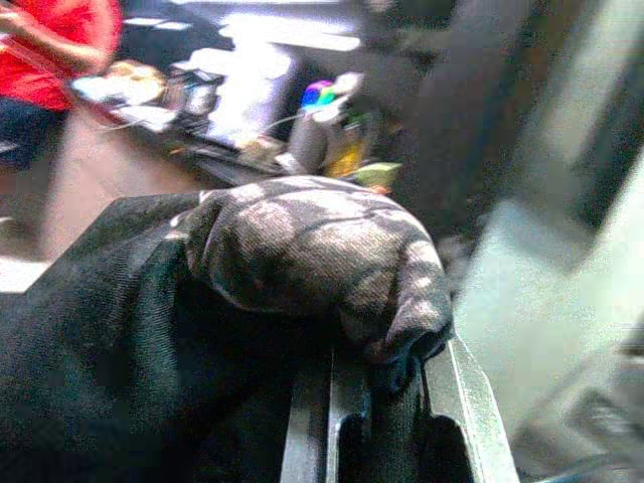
Which is nearest the camera out of pixel (355, 327) and pixel (497, 165)? Answer: pixel (355, 327)
what's the real distance pixel (219, 410) to pixel (253, 377)
Measure in meters. Answer: around 0.012 m
Let me know the depth of pixel (253, 377). Measure in meters. Answer: around 0.084 m
